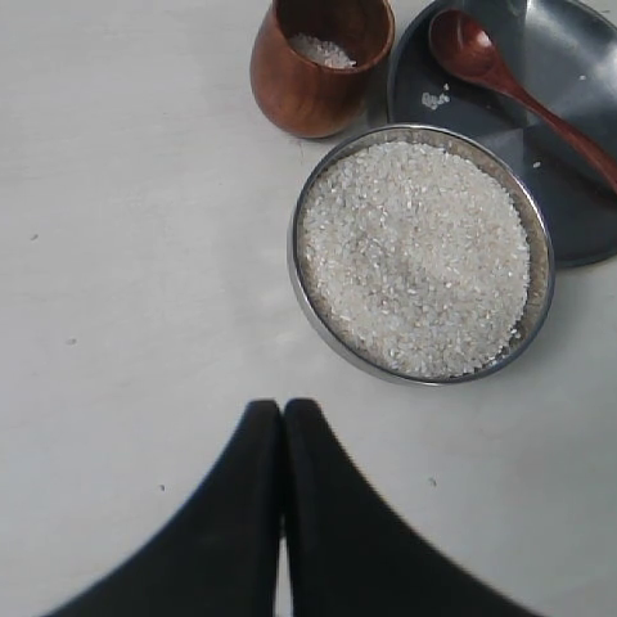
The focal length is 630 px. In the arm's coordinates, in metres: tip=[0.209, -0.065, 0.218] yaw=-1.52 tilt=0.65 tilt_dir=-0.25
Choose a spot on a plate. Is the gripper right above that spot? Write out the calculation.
Plate: at (604, 77)
Going straight down, the gripper lands at: (183, 445)
Gap right in the image ≈ 0.279 m
Gap up in the image ≈ 0.250 m
Image right, in the arm's axes = (cos(yaw), sin(yaw)) = (cos(-1.52), sin(-1.52)) = (0.051, -0.999)
Image up, in the arm's axes = (-sin(yaw), cos(yaw)) = (0.999, 0.051)
Move = gap right * image right + gap up * image up = 0.279 * (0.051, -0.999) + 0.250 * (0.999, 0.051) = (0.264, -0.266) m
Goal = tip + move = (0.209, -0.065) + (0.264, -0.266) = (0.473, -0.331) m
Distance to move = sqrt(0.264^2 + (-0.266)^2) = 0.375 m
Lined up (within 0.02 m)? 0.375 >= 0.02, so no
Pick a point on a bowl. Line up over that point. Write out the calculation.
Bowl: at (296, 257)
Going straight down, the gripper lands at: (183, 445)
Gap right in the image ≈ 0.045 m
Gap up in the image ≈ 0.088 m
Image right, in the arm's axes = (cos(yaw), sin(yaw)) = (cos(-1.52), sin(-1.52)) = (0.051, -0.999)
Image up, in the arm's axes = (-sin(yaw), cos(yaw)) = (0.999, 0.051)
Move = gap right * image right + gap up * image up = 0.045 * (0.051, -0.999) + 0.088 * (0.999, 0.051) = (0.090, -0.040) m
Goal = tip + move = (0.209, -0.065) + (0.090, -0.040) = (0.299, -0.105) m
Distance to move = sqrt(0.090^2 + (-0.040)^2) = 0.098 m
Lined up to begin with (within 0.02 m)? 0.098 >= 0.02, so no
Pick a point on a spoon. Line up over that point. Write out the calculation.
Spoon: at (575, 139)
Going straight down, the gripper lands at: (183, 445)
Gap right in the image ≈ 0.244 m
Gap up in the image ≈ 0.196 m
Image right, in the arm's axes = (cos(yaw), sin(yaw)) = (cos(-1.52), sin(-1.52)) = (0.051, -0.999)
Image up, in the arm's axes = (-sin(yaw), cos(yaw)) = (0.999, 0.051)
Move = gap right * image right + gap up * image up = 0.244 * (0.051, -0.999) + 0.196 * (0.999, 0.051) = (0.208, -0.234) m
Goal = tip + move = (0.209, -0.065) + (0.208, -0.234) = (0.417, -0.299) m
Distance to move = sqrt(0.208^2 + (-0.234)^2) = 0.313 m
Lined up to begin with (within 0.02 m)? 0.313 >= 0.02, so no
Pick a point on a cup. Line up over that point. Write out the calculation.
Cup: at (302, 97)
Going straight down, the gripper lands at: (183, 445)
Gap right in the image ≈ 0.051 m
Gap up in the image ≈ 0.182 m
Image right, in the arm's axes = (cos(yaw), sin(yaw)) = (cos(-1.52), sin(-1.52)) = (0.051, -0.999)
Image up, in the arm's axes = (-sin(yaw), cos(yaw)) = (0.999, 0.051)
Move = gap right * image right + gap up * image up = 0.051 * (0.051, -0.999) + 0.182 * (0.999, 0.051) = (0.184, -0.042) m
Goal = tip + move = (0.209, -0.065) + (0.184, -0.042) = (0.393, -0.107) m
Distance to move = sqrt(0.184^2 + (-0.042)^2) = 0.189 m
Lined up to begin with (within 0.02 m)? 0.189 >= 0.02, so no
